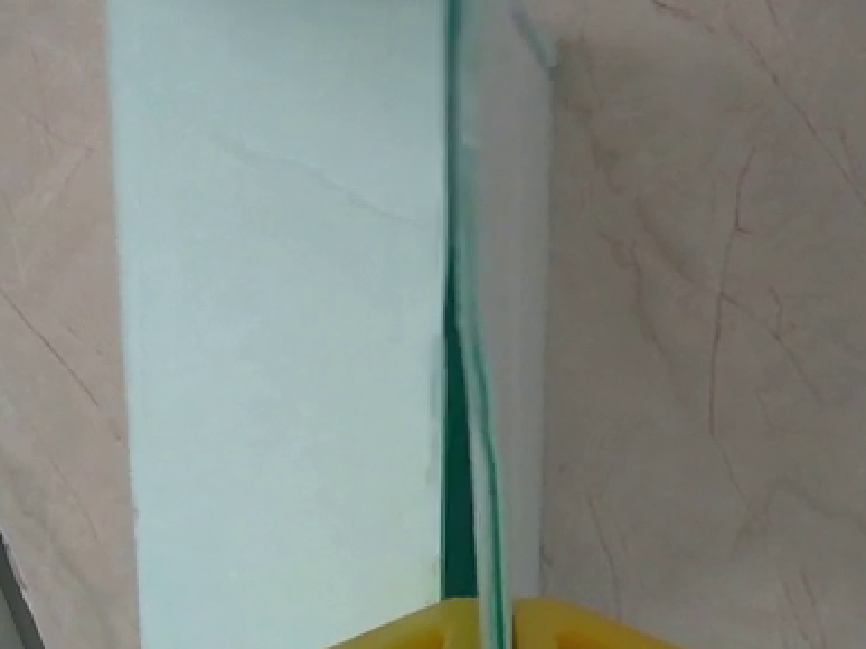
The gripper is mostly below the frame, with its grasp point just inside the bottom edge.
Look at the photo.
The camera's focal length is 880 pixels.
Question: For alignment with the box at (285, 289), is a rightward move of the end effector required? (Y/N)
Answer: N

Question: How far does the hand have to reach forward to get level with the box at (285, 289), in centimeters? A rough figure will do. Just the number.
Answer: 2

